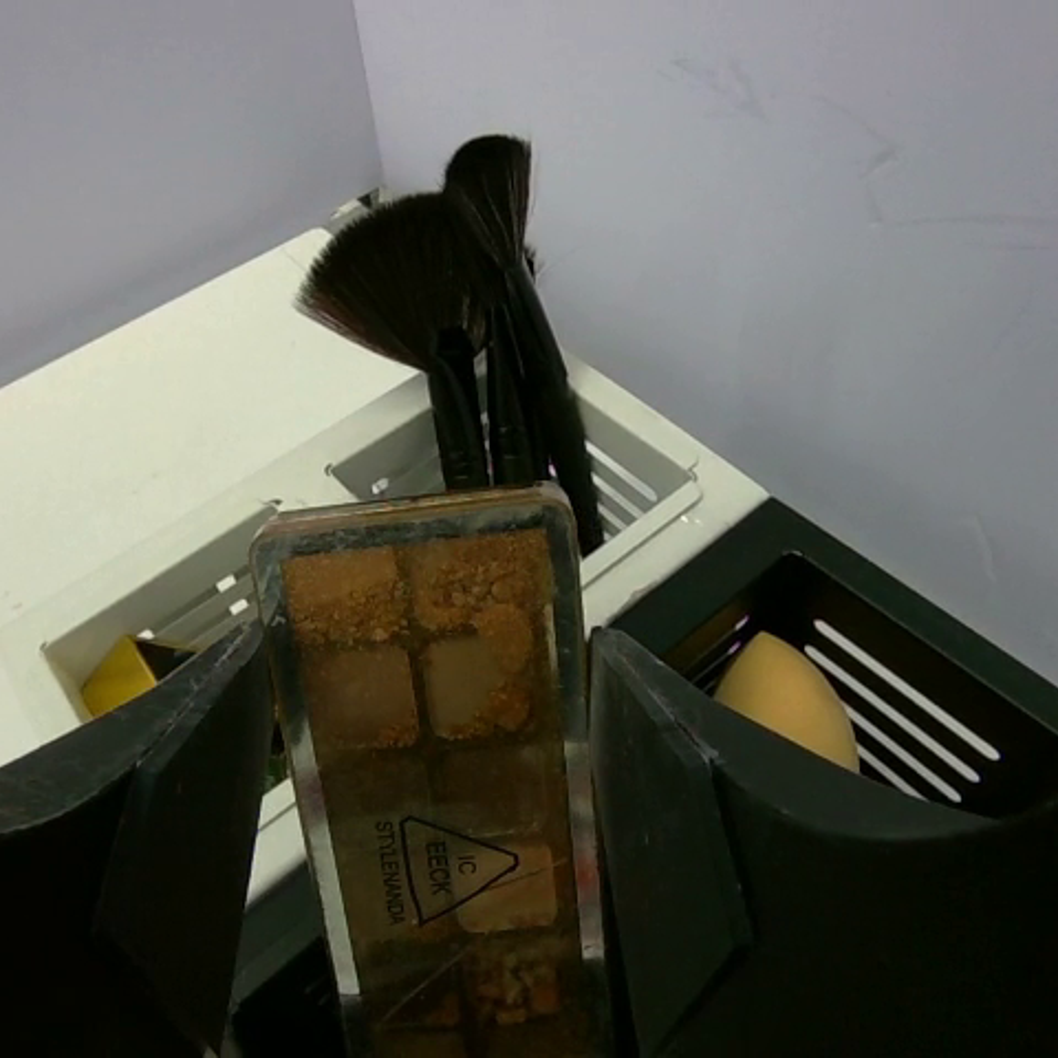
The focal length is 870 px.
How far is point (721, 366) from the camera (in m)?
0.43
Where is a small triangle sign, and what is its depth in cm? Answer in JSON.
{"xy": [452, 869], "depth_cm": 14.2}
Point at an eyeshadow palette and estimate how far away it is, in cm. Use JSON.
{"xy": [424, 618], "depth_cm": 13.1}
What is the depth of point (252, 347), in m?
0.50
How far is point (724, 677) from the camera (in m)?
0.23
